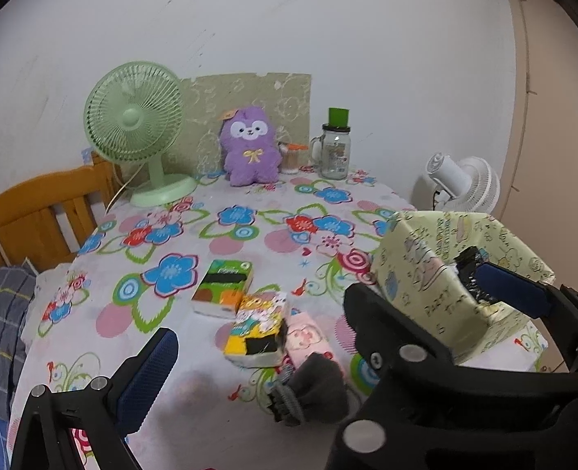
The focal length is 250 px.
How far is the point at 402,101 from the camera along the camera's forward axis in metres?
0.702

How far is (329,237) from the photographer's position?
40.3 cm

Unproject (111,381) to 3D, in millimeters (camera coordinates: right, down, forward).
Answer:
(-62, 49, 60)

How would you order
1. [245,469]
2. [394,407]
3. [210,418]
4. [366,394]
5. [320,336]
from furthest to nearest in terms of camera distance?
[320,336]
[366,394]
[210,418]
[245,469]
[394,407]

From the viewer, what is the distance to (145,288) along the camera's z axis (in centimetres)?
29.0

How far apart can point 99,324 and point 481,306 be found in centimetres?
39.3

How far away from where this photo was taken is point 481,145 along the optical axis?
0.851 m

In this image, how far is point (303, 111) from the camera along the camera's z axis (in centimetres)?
66.9

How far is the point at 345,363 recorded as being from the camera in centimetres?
21.4

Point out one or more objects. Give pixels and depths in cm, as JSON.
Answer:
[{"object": "green pack", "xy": [223, 286], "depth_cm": 26.5}, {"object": "yellow pack", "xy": [258, 324], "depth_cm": 21.9}, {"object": "gray sock", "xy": [315, 390], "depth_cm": 15.3}, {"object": "pink pack", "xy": [307, 337], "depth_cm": 22.9}]

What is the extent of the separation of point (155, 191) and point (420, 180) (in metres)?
0.905

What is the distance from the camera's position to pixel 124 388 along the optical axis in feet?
0.192

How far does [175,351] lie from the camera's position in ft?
0.325

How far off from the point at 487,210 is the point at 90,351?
3.228 feet

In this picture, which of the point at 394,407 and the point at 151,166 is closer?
the point at 394,407

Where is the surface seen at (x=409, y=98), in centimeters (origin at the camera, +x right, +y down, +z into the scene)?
(41.0, -47.4, 70.0)

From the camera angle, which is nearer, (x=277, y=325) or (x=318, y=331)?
(x=277, y=325)

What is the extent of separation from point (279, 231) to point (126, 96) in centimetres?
38.8
